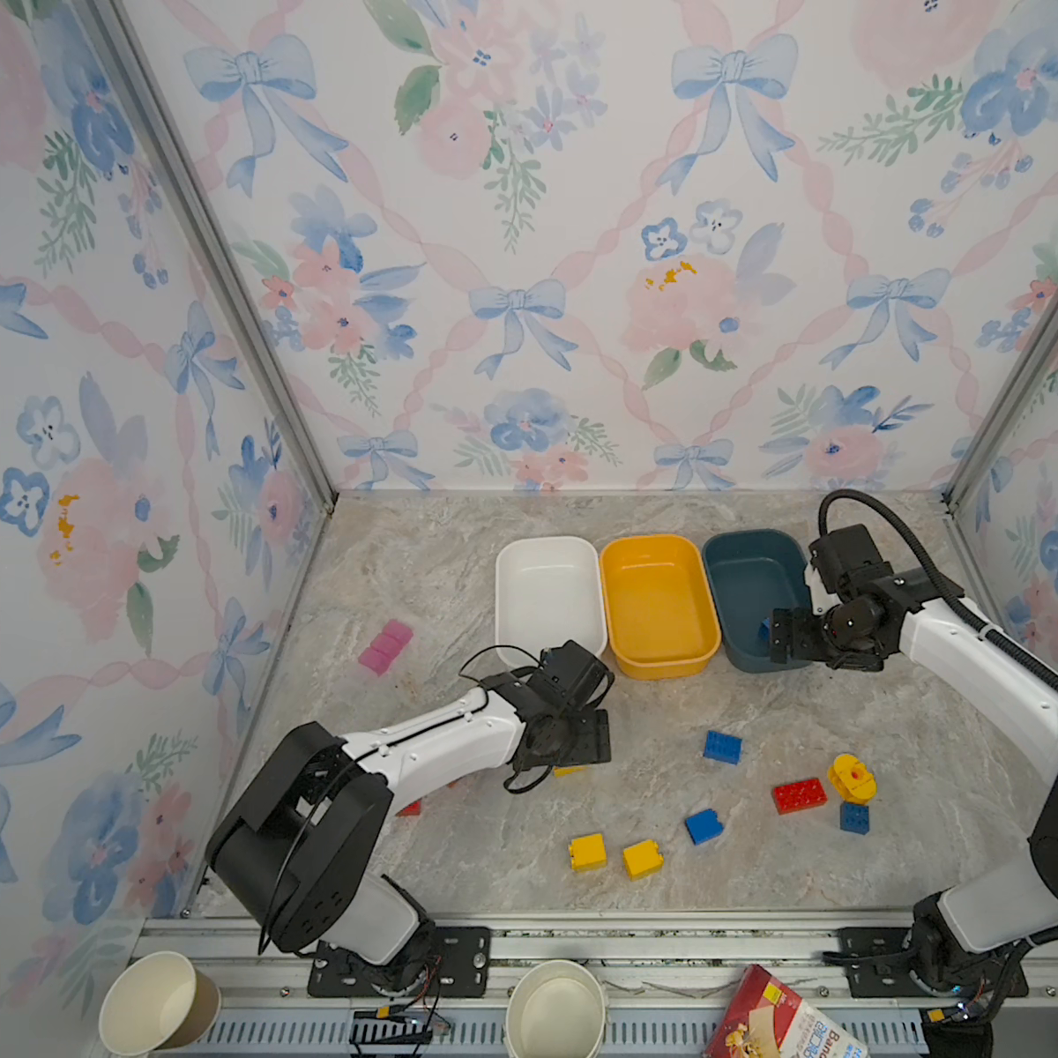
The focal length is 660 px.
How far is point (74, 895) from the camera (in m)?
0.675
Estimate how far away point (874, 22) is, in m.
0.731
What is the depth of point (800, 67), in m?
0.765
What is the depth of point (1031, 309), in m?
0.986
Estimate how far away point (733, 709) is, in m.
0.967
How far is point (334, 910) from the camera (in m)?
0.463
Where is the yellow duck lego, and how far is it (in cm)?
(848, 775), 87.2 cm
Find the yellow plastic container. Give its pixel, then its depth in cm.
(664, 625), 103.8 cm
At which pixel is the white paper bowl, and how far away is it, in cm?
(556, 1008), 72.7 cm
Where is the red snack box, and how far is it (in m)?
(765, 1017), 0.692 m
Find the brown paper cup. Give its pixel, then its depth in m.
(185, 1005), 0.652 m
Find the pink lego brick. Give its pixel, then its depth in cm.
(395, 637), 102.1 cm
